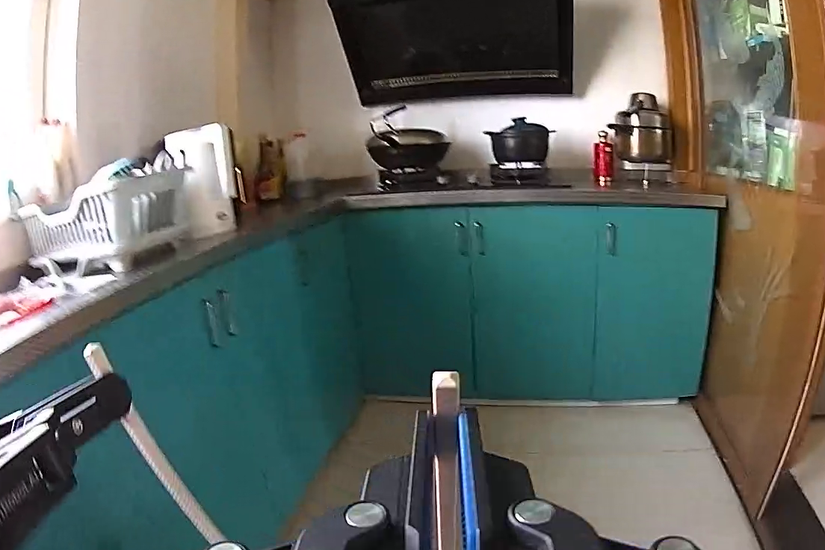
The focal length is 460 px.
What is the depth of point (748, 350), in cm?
117.8
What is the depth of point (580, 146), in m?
1.82
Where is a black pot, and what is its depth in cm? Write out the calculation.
Pixel: (523, 141)
Edges: (491, 141), (549, 138)
Span in pixels = sqrt((549 - 491)**2 + (141 - 138)**2) = 58 px
Physical span ~ 20.9 cm
Distance = focal length * physical span / span in pixels = 460 * 20.9 / 58 = 165.8 cm
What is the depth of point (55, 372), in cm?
46.7
